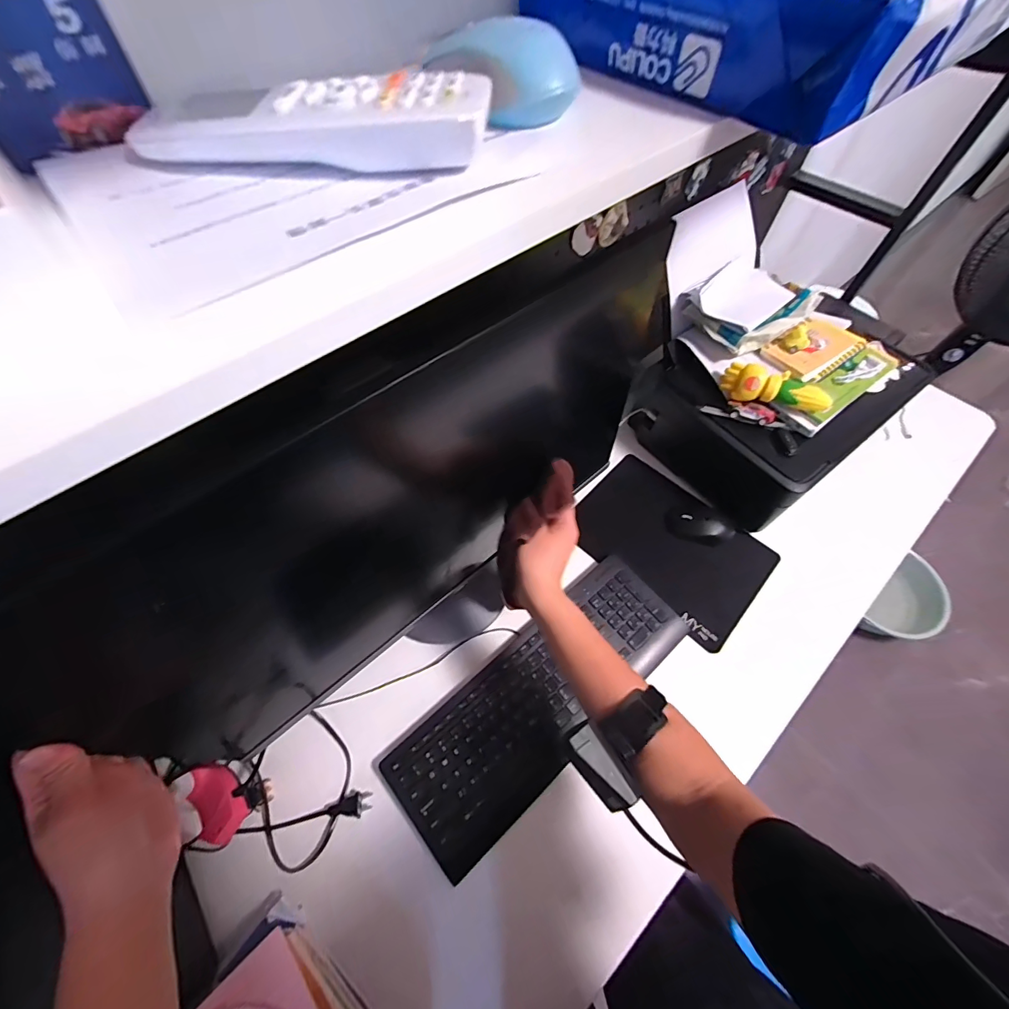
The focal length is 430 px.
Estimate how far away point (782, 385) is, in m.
0.58
